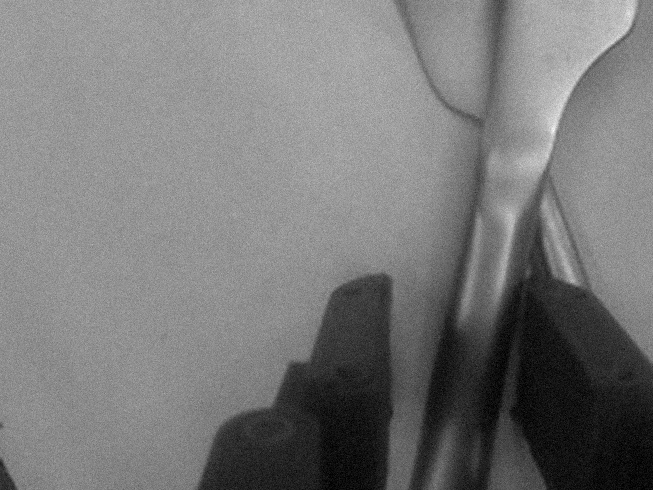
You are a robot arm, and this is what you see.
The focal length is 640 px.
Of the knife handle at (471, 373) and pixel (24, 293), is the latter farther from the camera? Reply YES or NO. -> YES
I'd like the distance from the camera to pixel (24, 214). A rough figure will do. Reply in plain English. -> The depth at pixel (24, 214) is 122 mm.
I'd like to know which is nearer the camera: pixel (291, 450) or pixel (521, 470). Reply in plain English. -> For pixel (291, 450) versus pixel (521, 470), closer to the camera is pixel (291, 450).
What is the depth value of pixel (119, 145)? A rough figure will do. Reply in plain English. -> The distance between the lens and pixel (119, 145) is 120 mm.
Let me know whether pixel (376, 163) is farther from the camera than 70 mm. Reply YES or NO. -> YES
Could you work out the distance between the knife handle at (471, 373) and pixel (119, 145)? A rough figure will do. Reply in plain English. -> The segment joining the knife handle at (471, 373) and pixel (119, 145) has a length of 73 mm.
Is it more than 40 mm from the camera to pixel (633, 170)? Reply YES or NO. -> YES
